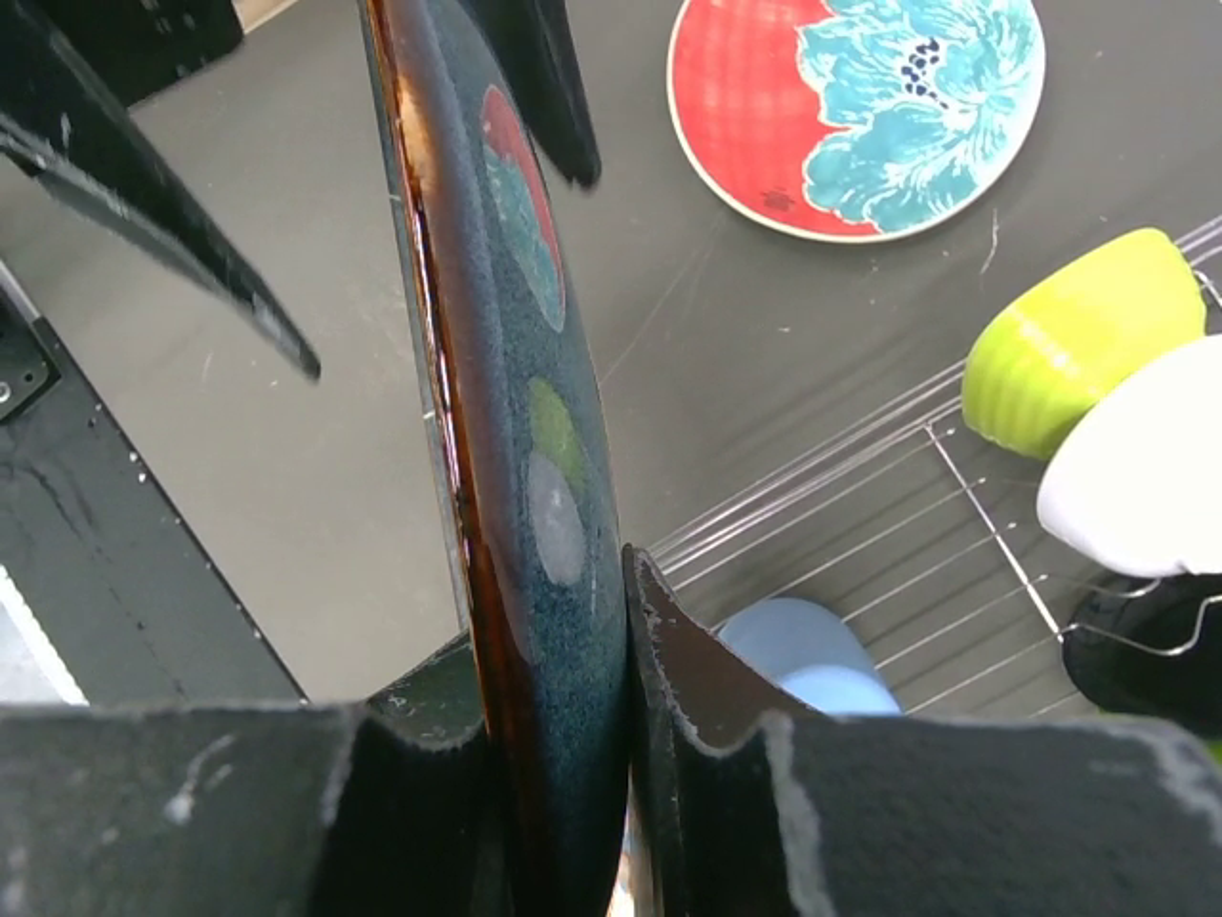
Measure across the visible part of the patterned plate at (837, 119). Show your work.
Physical span ≈ 20.4 cm
Edges: (674, 121), (1032, 121)
Span in the image = 1032 − 674 = 358 px
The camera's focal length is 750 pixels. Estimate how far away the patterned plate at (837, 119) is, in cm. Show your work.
Depth = focal length × physical span ÷ span in the image = 750 × 20.4 ÷ 358 = 42.7 cm
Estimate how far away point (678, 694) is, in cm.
8.0
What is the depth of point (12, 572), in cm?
49.1
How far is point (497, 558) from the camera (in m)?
0.069
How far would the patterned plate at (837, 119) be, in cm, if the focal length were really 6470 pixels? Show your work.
Depth = focal length × physical span ÷ span in the image = 6470 × 20.4 ÷ 358 = 368.7 cm
